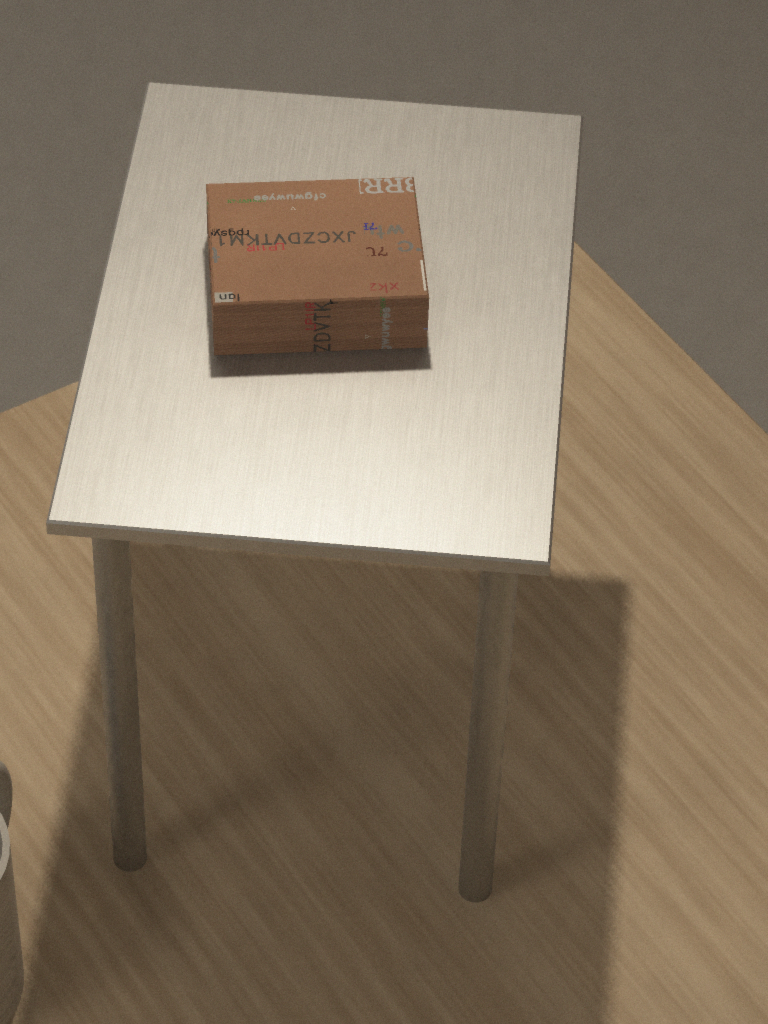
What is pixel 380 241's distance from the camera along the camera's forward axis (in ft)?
3.964

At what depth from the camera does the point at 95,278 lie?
2697mm

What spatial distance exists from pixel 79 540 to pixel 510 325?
12.77 inches

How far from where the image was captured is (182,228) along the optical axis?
1.253 m

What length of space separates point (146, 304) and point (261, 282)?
57mm

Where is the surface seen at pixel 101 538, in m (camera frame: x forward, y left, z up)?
(1.143, 0.106, -0.010)

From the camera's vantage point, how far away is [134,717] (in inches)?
49.39

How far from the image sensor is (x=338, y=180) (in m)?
1.233

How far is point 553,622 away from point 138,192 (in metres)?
0.307

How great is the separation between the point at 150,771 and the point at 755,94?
66.05 inches

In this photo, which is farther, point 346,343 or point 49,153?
point 49,153

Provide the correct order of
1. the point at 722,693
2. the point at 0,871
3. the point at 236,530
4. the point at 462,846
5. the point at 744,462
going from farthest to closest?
the point at 744,462 → the point at 722,693 → the point at 462,846 → the point at 0,871 → the point at 236,530

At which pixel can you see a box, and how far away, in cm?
(316,266), 119.7 cm

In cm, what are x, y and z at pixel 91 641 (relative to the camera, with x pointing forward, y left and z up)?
(141.7, 13.6, -6.0)

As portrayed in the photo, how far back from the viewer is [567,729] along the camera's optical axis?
138.8 cm

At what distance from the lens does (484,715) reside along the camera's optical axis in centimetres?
122.8

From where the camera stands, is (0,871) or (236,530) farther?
(0,871)

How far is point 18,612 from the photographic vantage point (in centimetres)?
142.8
